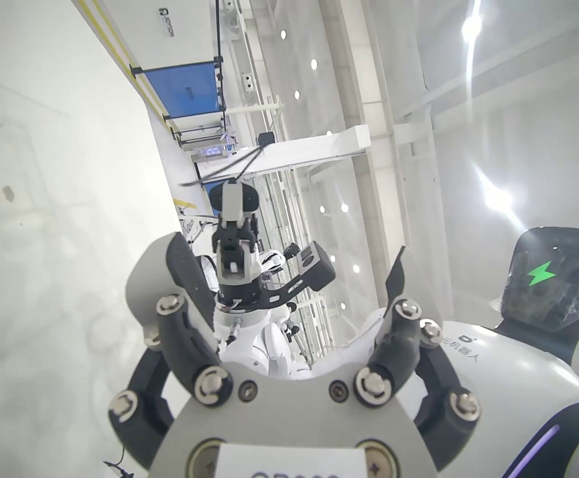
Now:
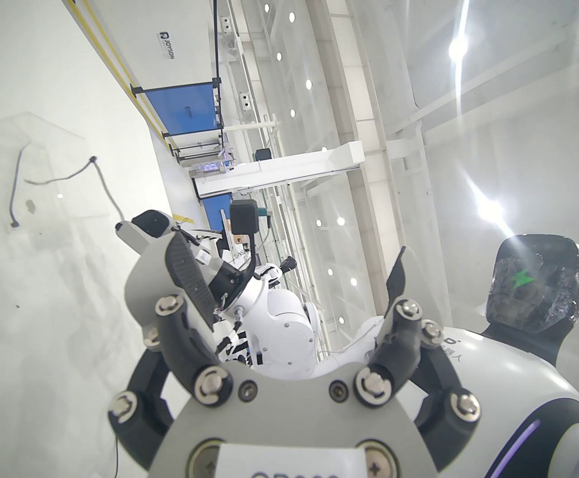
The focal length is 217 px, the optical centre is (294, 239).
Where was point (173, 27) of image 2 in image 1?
[172, 3]
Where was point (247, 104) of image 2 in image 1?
[249, 85]
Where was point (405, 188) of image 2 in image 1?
[411, 175]
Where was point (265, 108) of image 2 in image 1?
[269, 89]
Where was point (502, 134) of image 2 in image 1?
[514, 120]
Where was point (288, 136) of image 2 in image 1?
[292, 119]
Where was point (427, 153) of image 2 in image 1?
[436, 138]
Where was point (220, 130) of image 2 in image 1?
[222, 113]
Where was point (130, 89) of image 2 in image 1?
[129, 70]
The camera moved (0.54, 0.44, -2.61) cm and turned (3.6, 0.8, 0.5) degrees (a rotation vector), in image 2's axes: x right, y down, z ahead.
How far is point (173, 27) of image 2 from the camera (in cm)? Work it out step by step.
In image 1: (172, 3)
Lens distortion: too large to triangulate
Depth by eye ≈ 197.2 cm
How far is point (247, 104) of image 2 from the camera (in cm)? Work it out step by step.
In image 1: (249, 85)
Lens distortion: small
With the camera's turn undone = (249, 85) rotated by (-3.6, -0.8, -0.5) degrees = (247, 105)
Parallax in y = 105 − 104 = 1 px, too small to triangulate
Depth by eye ≈ 535.0 cm
